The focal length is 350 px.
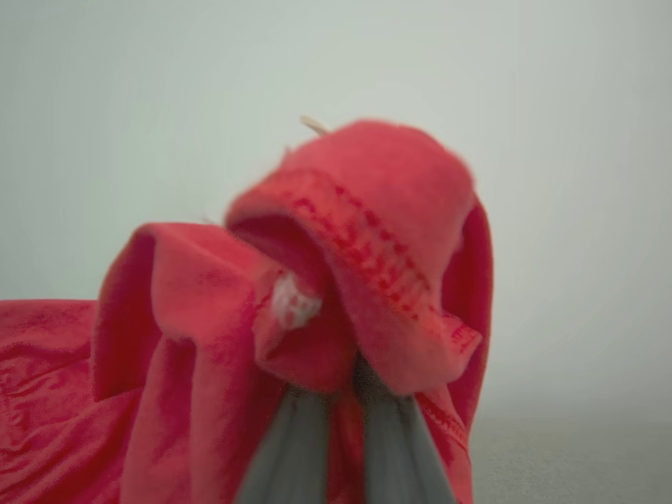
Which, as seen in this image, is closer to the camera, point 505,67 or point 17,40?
point 505,67

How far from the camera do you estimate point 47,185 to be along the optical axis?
0.725 metres

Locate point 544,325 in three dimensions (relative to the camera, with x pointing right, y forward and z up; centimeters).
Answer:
(40.1, 62.4, -14.1)

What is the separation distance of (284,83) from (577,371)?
0.777 m

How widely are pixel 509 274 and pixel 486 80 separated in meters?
0.339

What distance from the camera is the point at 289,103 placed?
2.073ft

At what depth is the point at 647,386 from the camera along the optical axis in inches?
23.81

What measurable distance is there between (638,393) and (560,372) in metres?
0.164

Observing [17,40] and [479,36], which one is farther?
[17,40]

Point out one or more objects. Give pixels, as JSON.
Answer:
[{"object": "clothing", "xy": [362, 265]}]

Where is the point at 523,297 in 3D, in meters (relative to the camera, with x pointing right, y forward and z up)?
(0.354, 0.622, -0.086)

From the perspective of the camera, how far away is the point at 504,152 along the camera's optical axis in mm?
586

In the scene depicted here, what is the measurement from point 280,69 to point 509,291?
0.577 m

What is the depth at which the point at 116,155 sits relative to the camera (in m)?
0.694

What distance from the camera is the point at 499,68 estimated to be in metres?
0.565

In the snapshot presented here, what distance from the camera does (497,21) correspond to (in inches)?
21.78

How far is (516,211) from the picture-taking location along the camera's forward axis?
599mm
